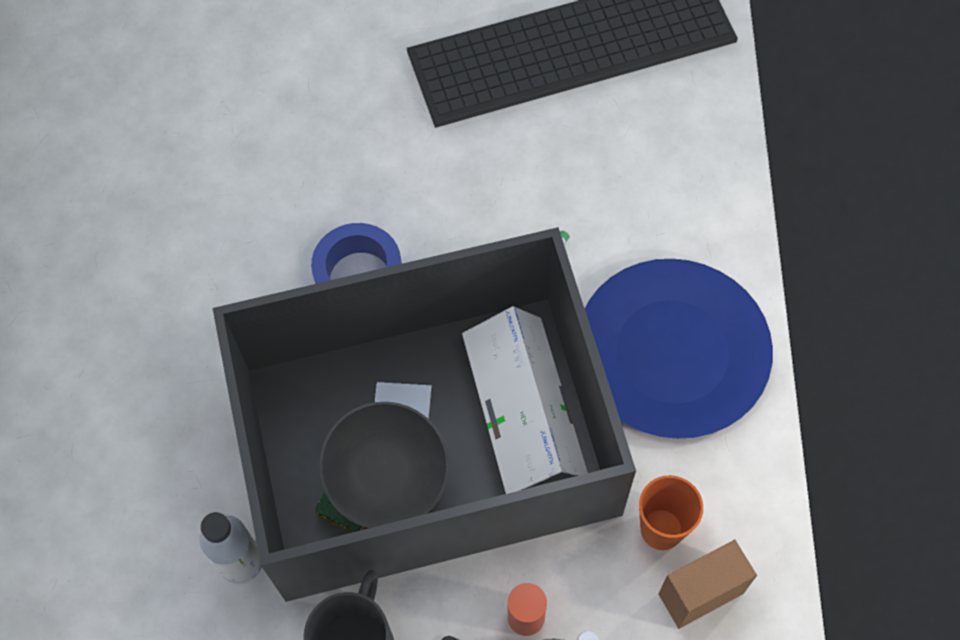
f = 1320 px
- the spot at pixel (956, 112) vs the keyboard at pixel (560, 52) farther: The spot at pixel (956, 112)
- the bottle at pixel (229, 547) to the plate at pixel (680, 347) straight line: 1.9 ft
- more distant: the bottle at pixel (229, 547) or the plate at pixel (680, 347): The plate
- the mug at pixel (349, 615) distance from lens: 4.9 ft
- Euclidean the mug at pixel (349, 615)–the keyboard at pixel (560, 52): 2.6 ft
